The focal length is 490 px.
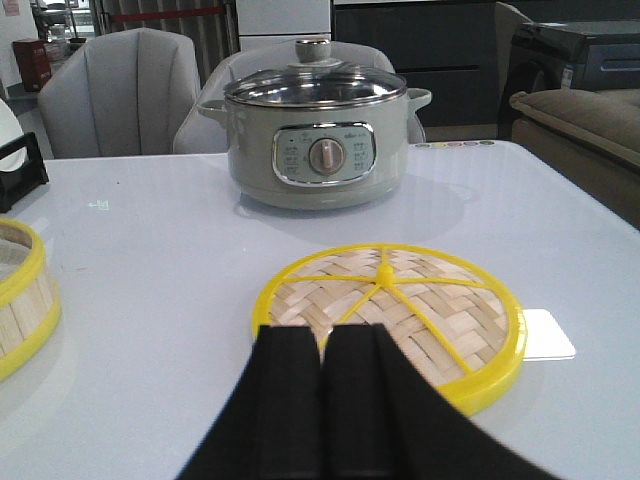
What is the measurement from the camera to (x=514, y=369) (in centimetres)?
34.1

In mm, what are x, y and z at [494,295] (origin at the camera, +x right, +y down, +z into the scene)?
(147, 55, 410)

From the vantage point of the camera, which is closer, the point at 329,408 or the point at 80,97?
the point at 329,408

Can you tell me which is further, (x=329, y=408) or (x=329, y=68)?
(x=329, y=68)

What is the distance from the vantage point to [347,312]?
37.4 centimetres

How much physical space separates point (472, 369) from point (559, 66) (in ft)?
5.681

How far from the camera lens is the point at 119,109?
1.498 m

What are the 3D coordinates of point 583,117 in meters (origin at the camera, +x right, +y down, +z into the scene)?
(0.715, -0.297, 1.332)

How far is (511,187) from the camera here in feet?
2.247

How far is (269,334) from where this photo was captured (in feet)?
0.357

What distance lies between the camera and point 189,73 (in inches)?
54.35

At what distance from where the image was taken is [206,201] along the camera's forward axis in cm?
67.8

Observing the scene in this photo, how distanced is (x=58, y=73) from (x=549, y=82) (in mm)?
1632

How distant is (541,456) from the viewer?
11.78 inches

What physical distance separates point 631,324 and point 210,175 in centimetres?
58.4

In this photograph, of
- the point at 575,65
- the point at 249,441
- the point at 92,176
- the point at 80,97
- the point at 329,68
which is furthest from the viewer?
the point at 575,65

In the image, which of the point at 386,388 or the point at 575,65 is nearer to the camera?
the point at 386,388

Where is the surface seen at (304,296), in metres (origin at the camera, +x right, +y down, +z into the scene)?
(-0.010, 0.056, 0.407)

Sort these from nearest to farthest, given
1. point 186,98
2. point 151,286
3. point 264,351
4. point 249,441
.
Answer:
point 249,441 → point 264,351 → point 151,286 → point 186,98

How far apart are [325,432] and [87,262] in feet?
1.696

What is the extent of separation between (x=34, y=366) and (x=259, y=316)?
0.584 feet

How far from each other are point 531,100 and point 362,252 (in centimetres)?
134.9

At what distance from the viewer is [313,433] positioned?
80 mm
